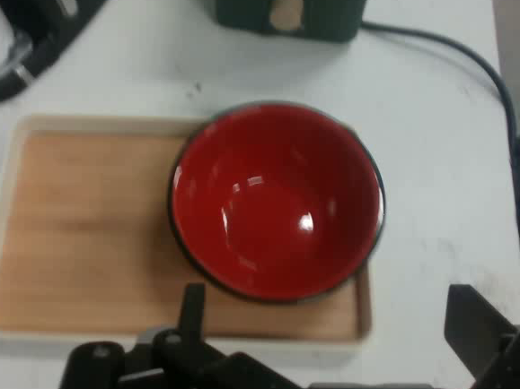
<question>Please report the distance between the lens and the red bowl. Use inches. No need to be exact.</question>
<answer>17</answer>
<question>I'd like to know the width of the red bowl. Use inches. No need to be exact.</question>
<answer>6</answer>
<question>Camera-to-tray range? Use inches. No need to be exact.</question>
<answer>17</answer>
